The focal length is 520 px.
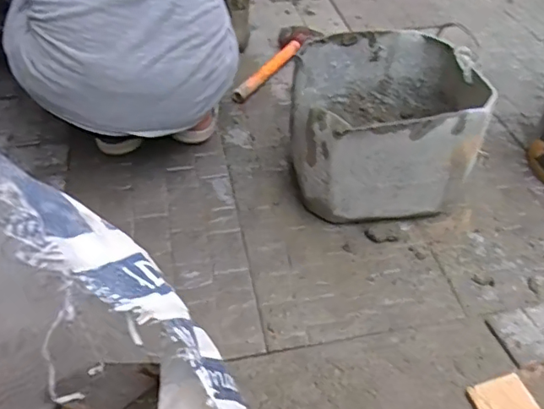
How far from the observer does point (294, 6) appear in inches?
59.06

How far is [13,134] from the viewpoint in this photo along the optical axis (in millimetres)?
1059

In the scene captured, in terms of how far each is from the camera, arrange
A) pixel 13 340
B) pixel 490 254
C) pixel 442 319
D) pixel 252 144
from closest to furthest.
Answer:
pixel 13 340
pixel 442 319
pixel 490 254
pixel 252 144

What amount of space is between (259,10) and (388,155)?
2.794 ft

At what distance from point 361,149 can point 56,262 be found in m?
0.529

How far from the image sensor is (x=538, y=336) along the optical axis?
2.390 ft

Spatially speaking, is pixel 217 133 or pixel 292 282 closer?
pixel 292 282

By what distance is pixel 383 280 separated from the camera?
2.662 ft

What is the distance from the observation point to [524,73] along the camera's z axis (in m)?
1.249

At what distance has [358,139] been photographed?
0.738 meters

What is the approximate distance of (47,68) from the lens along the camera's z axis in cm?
79.1

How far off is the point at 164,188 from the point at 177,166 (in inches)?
2.40

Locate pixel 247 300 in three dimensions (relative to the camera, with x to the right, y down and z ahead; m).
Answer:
(-0.037, 0.144, 0.788)

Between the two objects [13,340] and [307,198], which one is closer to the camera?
[13,340]

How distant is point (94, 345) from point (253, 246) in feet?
1.111

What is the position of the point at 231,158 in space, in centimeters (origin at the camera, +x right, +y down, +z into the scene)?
(-8.0, -9.0, 102.0)

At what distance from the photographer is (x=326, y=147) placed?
763 mm

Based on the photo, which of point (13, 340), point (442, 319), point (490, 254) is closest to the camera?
point (13, 340)

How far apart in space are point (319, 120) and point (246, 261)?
25.4cm

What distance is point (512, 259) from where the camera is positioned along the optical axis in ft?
2.770

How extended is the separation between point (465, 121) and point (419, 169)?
0.317 ft

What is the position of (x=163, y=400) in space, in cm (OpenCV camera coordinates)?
(-7.0, 12.6, 33.8)

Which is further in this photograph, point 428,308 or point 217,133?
point 217,133
